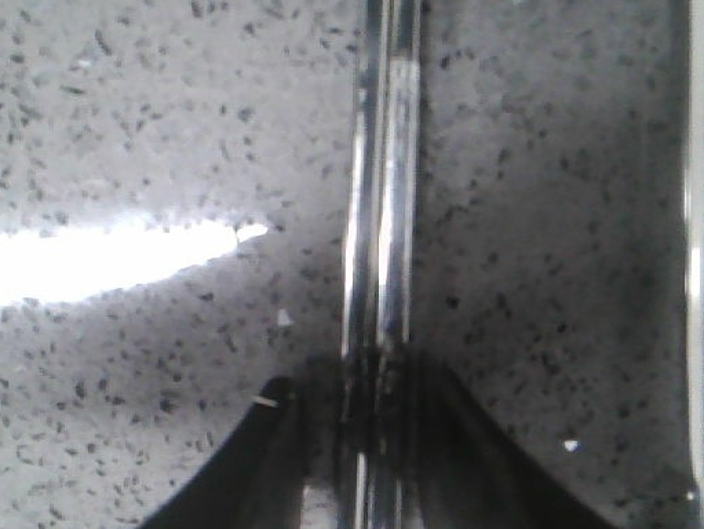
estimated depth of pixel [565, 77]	112 millimetres
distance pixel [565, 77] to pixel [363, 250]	44 millimetres
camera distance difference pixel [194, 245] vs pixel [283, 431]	24 millimetres
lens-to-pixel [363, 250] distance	119 millimetres
